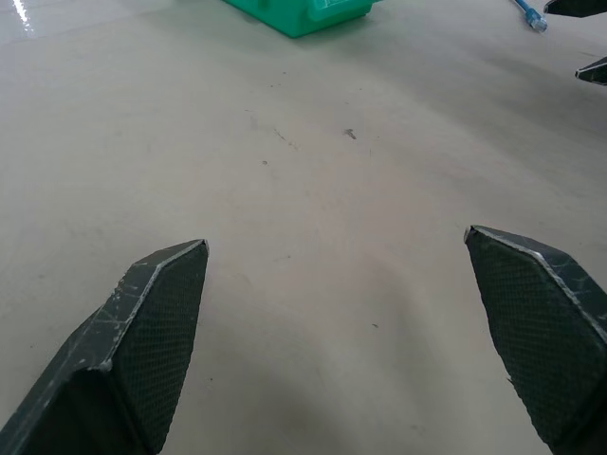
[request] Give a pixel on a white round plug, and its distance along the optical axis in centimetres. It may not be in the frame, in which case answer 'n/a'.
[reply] n/a
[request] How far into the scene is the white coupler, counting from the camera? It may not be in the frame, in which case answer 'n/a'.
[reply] n/a
[request] Estimate the real-world distance between the spot at pixel (394, 175) and the spot at pixel (156, 329).
[reply] Around 13.4 centimeters
[request] Not the pixel distance, the real one: how far is the spot at pixel (281, 49) from the spot at pixel (243, 73)?
[reply] Around 4.3 centimeters
